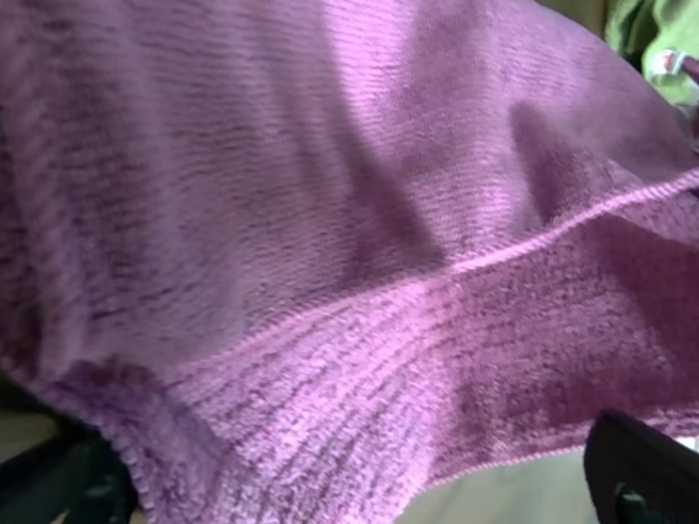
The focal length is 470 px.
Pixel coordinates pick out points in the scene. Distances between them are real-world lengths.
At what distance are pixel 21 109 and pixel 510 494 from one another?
1.294 feet

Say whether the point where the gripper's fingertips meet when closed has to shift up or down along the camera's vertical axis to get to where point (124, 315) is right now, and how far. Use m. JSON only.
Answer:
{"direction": "up", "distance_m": 0.024}

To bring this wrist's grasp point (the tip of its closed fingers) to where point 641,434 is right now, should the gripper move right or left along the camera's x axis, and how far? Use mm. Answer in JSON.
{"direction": "right", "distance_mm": 48}

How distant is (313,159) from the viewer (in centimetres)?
12.5

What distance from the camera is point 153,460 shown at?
3.51 inches

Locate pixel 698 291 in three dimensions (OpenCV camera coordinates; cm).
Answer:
(12.2, 1.0, 16.1)

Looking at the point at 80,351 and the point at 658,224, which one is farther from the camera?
the point at 658,224

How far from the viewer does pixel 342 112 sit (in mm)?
134

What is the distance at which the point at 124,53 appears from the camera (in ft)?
0.277

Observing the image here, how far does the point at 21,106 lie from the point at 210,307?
0.154ft

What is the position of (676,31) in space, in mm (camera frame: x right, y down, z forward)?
(284, -200, 399)

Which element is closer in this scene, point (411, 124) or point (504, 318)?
point (411, 124)

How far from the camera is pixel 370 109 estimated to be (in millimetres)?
142

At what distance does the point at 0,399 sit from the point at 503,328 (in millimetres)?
172

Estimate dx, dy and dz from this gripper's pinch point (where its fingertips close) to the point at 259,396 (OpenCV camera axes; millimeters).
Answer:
(-23, -2, 18)

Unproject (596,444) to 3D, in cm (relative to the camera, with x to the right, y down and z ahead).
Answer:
(4.8, 3.6, 9.0)

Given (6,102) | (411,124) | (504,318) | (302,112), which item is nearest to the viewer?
(6,102)

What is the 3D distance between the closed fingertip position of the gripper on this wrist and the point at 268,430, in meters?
0.029

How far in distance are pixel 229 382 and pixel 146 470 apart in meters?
0.025

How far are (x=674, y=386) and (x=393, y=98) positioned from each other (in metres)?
0.143

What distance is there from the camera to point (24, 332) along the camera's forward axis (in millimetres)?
77

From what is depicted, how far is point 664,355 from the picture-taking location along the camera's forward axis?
171mm

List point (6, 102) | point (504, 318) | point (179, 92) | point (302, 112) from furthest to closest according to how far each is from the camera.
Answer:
point (504, 318) → point (302, 112) → point (179, 92) → point (6, 102)

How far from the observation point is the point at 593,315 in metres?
0.183

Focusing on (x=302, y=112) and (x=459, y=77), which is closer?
(x=302, y=112)

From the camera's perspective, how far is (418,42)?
15.6 centimetres
